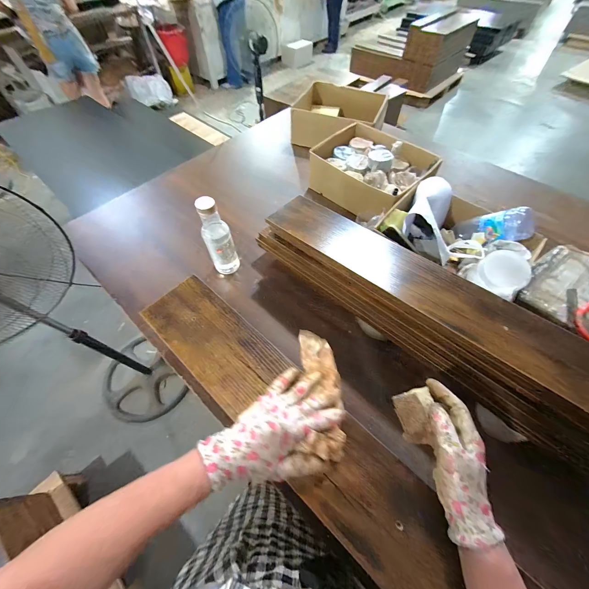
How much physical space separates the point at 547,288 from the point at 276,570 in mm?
699

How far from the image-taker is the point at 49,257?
0.696 metres

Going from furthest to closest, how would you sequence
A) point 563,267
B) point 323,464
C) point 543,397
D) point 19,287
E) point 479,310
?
point 19,287 > point 563,267 > point 479,310 > point 543,397 > point 323,464

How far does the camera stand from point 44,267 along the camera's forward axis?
70.1 cm

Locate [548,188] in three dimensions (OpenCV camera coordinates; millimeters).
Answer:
(871, -363, 869)

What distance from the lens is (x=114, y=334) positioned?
1496mm

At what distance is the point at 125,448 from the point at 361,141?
5.172ft

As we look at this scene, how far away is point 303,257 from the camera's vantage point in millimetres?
576

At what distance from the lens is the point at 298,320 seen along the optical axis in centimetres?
63.1

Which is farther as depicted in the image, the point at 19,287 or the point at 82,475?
the point at 82,475

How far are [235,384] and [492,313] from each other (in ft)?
1.456

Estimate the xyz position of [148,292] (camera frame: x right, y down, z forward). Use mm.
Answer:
(-407, -7, 714)

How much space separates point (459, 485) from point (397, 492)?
0.078 m

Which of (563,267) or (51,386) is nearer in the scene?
(563,267)

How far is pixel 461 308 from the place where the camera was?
44.4cm

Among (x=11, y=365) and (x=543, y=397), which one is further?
(x=11, y=365)

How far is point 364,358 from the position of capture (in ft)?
1.875

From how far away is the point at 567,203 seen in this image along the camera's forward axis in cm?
84.0

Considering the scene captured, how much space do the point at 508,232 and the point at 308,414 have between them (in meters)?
0.603

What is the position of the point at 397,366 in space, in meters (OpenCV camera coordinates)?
(0.217, 0.151, 0.534)

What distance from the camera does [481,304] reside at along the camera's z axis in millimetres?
445

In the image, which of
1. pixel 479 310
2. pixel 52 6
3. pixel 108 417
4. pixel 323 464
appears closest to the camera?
pixel 323 464

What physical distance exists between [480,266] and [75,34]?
2880 millimetres
